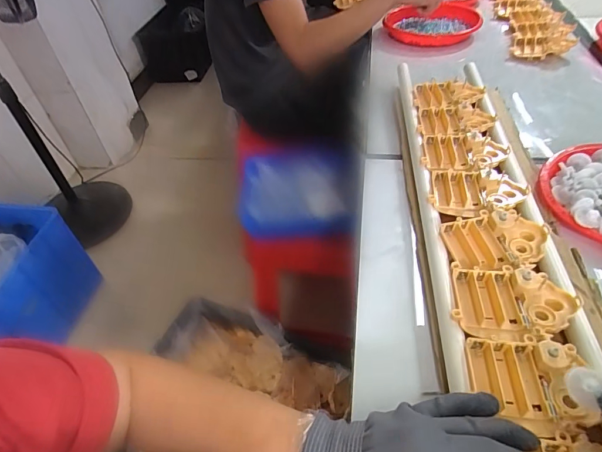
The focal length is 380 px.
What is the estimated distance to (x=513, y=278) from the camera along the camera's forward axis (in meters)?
0.360

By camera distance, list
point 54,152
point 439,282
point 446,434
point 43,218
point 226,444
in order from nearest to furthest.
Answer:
point 446,434
point 226,444
point 439,282
point 43,218
point 54,152

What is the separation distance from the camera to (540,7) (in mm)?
888

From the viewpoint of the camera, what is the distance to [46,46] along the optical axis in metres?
1.401

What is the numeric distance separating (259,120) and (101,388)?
958 millimetres

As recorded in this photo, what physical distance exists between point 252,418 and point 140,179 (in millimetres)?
1855

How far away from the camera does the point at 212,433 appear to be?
0.292 m

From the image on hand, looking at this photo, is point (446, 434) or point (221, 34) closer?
point (446, 434)

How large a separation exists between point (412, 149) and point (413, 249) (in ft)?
0.532

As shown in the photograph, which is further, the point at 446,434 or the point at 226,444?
the point at 226,444

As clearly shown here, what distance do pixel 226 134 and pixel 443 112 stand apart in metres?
1.303

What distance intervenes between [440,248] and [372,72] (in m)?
0.622

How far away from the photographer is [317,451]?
262mm

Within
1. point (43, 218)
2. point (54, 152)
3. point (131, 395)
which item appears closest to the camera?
point (131, 395)

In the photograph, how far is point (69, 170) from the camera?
1.612 m

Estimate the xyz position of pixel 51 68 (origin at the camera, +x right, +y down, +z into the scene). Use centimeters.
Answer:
(-97.9, -61.3, 148.3)

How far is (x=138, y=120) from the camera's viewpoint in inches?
79.60

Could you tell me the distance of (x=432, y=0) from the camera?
0.857 meters

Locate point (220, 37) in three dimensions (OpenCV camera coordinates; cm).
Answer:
(-20.4, -47.3, 97.2)

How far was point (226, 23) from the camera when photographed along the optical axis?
0.939m

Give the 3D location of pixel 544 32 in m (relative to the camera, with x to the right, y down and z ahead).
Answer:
(0.482, -0.382, 0.792)

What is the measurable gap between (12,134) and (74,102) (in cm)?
34.2

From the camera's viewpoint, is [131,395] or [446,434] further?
[131,395]
